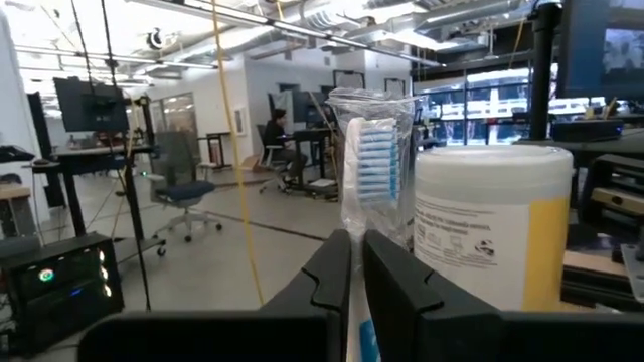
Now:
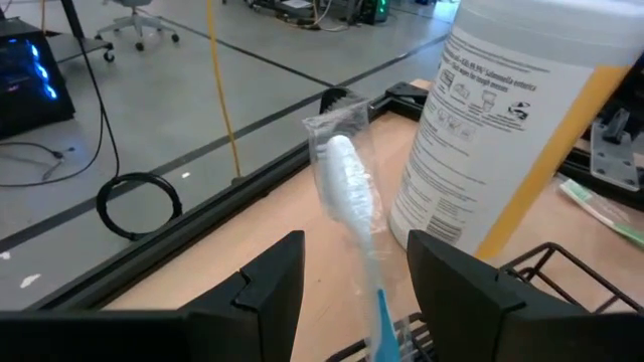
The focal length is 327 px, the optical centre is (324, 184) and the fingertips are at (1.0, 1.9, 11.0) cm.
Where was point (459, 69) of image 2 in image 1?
[425, 222]
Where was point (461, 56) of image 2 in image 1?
[424, 212]
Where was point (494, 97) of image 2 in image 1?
[460, 240]
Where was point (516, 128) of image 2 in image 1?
[489, 264]
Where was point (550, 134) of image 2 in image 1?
[524, 263]
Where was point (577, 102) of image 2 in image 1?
[531, 232]
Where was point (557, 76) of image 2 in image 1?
[502, 215]
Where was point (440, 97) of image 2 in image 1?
[420, 247]
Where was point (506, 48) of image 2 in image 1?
[454, 201]
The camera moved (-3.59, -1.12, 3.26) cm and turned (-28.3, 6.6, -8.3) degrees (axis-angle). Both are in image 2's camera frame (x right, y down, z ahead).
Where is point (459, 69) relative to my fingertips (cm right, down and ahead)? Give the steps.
Same point in image 1: (425, 222)
Lens distortion: small
Corrected for the turn = (425, 222) rotated by (28.3, -6.6, 8.3) degrees = (394, 68)
Parallax in x = 394 - 459 = -65 px
Pixels from centre = 394 - 324 = 70 px
Depth = (focal length * move right - pixels from centre * move ahead) / parallax = (327 * (-3.59) - 70 * 3.26) / (-65) = (-1173.93 - 228.2) / (-65) = -1402.13 / (-65) = 21.6 cm
Right of the camera = (x - centre x) * depth / focal length = (459 - 324) * 21.6 / 327 = 8.9 cm
Down from the camera = (y - centre y) * depth / focal length = (69 - 184) * 21.6 / 327 = -7.6 cm
From the fingertips = (right, down, depth) - fingertips = (8.9, -7.6, 21.6) - (1.0, 1.9, 11.0) = (7.9, -9.5, 10.6) cm
If I closed now, would that point be between the fingertips? no
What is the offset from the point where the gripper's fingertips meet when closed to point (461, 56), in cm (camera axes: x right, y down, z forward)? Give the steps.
Same point in image 1: (424, 212)
Lens distortion: small
Corrected for the turn = (424, 212) rotated by (28.3, -6.6, 8.3) degrees = (396, 57)
Parallax in x = 396 - 461 = -65 px
Pixels from centre = 396 - 324 = 72 px
Depth = (focal length * move right - pixels from centre * move ahead) / parallax = (327 * (-3.59) - 72 * 3.26) / (-65) = (-1173.93 - 234.72) / (-65) = -1408.65 / (-65) = 21.7 cm
Right of the camera = (x - centre x) * depth / focal length = (461 - 324) * 21.7 / 327 = 9.1 cm
Down from the camera = (y - centre y) * depth / focal length = (56 - 184) * 21.7 / 327 = -8.5 cm
From the fingertips = (right, down, depth) - fingertips = (9.1, -8.5, 21.7) - (1.0, 1.9, 11.0) = (8.1, -10.4, 10.7) cm
If I closed now, would that point be between the fingertips? no
